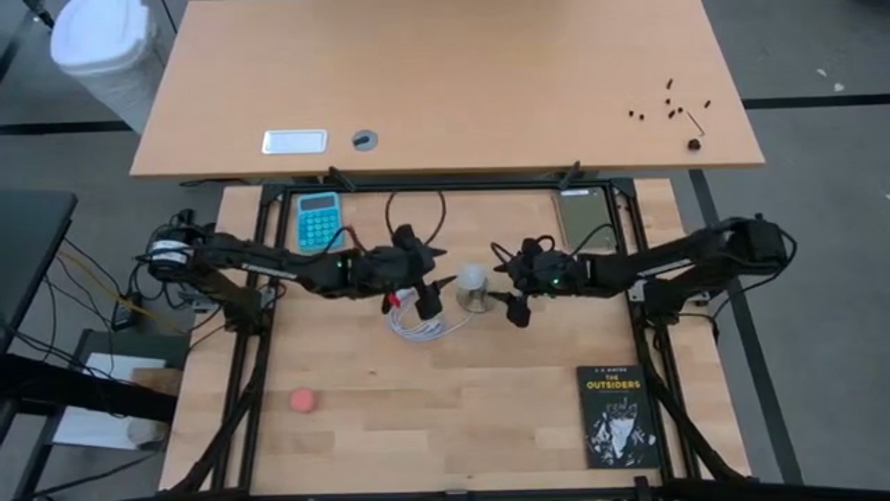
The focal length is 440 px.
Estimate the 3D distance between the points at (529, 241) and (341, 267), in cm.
40.6
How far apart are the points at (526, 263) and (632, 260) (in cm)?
19.4
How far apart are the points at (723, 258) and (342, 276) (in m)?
0.62
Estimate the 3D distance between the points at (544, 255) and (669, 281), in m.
0.28
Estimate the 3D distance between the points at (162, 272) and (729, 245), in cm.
90.9
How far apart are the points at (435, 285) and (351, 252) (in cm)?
17.3
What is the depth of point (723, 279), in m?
0.78
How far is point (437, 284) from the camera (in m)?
0.84
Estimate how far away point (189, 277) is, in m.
0.68
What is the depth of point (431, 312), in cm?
82.1
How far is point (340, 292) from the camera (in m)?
0.76
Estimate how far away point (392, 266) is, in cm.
73.7
